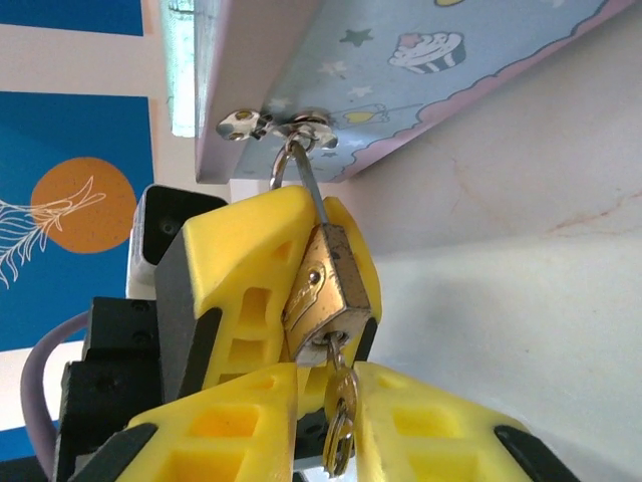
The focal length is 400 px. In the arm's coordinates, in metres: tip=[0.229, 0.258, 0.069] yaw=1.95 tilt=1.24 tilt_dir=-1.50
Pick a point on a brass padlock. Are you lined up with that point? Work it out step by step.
Brass padlock: pixel (326, 286)
Spot straight below the gripper: (521, 345)
Offset right in the image ~ 0.000 m
Offset up in the image ~ 0.024 m
Image right, in the arm's axes = (cos(yaw), sin(yaw)) = (cos(1.95), sin(1.95)) = (-0.370, 0.929)
Image up, in the arm's axes = (-sin(yaw), cos(yaw)) = (-0.929, -0.370)
Move = offset right * image right + offset up * image up = 0.000 * (-0.370, 0.929) + 0.024 * (-0.929, -0.370) = (-0.022, -0.009) m
Target = tip + move = (0.229, 0.258) + (-0.022, -0.009) = (0.207, 0.249) m
Distance to move = sqrt((-0.022)**2 + (-0.009)**2) = 0.024 m
Lined up (within 0.02 m)? 0.024 >= 0.02, so no
